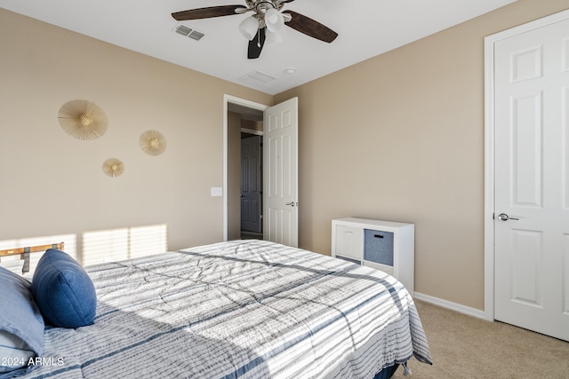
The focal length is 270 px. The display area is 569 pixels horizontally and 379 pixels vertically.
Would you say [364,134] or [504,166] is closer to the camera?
[504,166]

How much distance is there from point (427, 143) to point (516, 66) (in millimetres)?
912

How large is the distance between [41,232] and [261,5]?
277 centimetres

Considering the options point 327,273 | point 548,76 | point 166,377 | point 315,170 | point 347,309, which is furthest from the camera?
point 315,170

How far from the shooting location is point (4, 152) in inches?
94.3

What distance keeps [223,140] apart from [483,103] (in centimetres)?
304

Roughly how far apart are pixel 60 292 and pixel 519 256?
306cm

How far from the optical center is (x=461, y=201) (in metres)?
2.60

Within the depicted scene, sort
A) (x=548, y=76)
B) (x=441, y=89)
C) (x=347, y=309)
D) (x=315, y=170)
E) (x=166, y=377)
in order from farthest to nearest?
1. (x=315, y=170)
2. (x=441, y=89)
3. (x=548, y=76)
4. (x=347, y=309)
5. (x=166, y=377)

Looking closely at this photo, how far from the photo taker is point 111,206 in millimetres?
2955

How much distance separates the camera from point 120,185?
9.93 feet

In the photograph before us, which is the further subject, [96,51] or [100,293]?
[96,51]

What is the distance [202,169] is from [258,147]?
10.8 ft

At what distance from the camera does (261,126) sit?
21.2 feet

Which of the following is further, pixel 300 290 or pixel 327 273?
pixel 327 273

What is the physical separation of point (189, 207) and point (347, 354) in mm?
2902

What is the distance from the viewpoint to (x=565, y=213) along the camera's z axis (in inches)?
81.7

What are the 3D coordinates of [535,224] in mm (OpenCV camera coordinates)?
(2022, 279, 2199)

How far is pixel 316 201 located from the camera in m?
3.98

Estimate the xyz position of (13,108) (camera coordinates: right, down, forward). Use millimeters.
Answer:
(-2417, -722, 2439)

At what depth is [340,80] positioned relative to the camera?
12.0 feet

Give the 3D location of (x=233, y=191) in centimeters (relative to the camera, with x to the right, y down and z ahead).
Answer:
(-103, 4, 549)

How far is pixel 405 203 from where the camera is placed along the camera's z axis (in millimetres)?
3004
